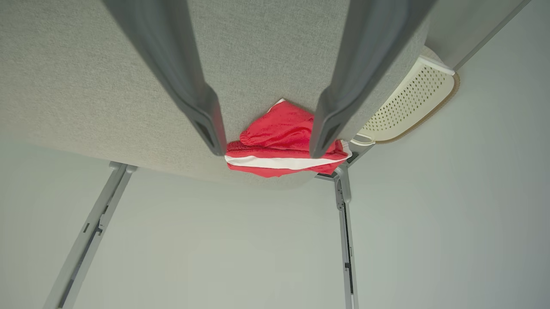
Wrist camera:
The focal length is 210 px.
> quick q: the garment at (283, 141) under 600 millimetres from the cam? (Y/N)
Y
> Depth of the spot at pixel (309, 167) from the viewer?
Its depth is about 427 millimetres.
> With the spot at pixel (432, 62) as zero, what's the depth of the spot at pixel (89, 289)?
208 millimetres more distance.
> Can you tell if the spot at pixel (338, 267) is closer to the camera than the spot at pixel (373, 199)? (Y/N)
N
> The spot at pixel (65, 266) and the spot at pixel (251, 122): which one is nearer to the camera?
The spot at pixel (251, 122) sits closer.
